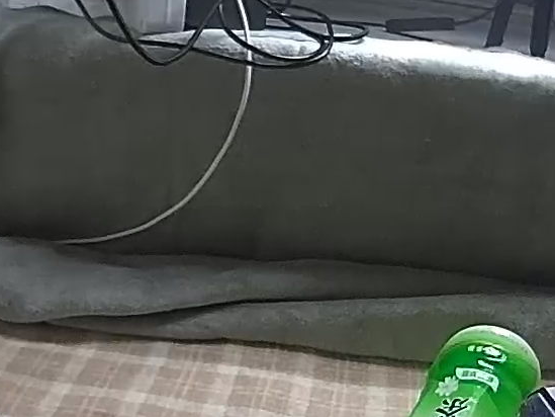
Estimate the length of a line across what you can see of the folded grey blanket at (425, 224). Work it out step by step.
Actual size ≈ 21.2 cm
Edges: (410, 362), (446, 46)
Size in pixels = √((446 - 410)² + (362 - 46)²) = 318 px
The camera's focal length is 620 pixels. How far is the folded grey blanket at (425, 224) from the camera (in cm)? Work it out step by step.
Distance = focal length · actual size / size in pixels = 620 · 21.2 / 318 = 41.3 cm
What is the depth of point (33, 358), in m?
0.38
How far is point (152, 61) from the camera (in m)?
0.40
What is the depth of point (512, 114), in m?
0.38
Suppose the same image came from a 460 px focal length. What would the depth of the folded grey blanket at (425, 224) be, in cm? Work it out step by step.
Distance = focal length · actual size / size in pixels = 460 · 21.2 / 318 = 30.7 cm
